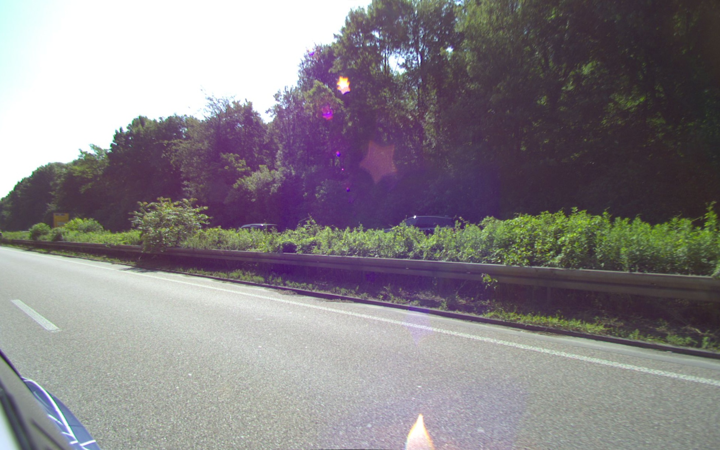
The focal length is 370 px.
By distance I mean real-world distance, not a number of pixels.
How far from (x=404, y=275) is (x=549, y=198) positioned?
1732 centimetres

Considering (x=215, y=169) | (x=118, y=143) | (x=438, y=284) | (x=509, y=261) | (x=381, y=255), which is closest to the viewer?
(x=509, y=261)

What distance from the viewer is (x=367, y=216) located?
30.0 m

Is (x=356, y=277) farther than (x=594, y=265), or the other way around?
(x=356, y=277)

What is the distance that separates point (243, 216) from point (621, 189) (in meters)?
34.2

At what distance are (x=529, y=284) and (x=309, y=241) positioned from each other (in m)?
7.28

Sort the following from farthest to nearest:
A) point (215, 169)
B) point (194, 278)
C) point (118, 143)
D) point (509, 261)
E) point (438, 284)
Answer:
1. point (118, 143)
2. point (215, 169)
3. point (194, 278)
4. point (438, 284)
5. point (509, 261)

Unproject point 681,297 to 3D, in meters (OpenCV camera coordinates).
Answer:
(4.26, 0.93, 4.87)

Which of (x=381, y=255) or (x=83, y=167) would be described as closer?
(x=381, y=255)

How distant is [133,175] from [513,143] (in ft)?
220

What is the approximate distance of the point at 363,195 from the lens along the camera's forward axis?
3068 cm

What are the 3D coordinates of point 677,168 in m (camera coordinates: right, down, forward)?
(15.63, -2.58, 18.11)

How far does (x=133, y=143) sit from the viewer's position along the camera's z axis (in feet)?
218

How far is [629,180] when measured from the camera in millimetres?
18574

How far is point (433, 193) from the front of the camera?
25.8 m

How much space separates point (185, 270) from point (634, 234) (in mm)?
13350

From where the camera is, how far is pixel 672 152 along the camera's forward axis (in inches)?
754

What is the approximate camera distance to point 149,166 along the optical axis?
6748 cm

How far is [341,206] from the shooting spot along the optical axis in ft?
102

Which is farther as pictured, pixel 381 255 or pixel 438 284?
pixel 381 255

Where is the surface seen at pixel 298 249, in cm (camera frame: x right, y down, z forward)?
(-156, 71, 1046)

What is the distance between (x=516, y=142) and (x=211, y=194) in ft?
121

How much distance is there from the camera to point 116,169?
69390 mm
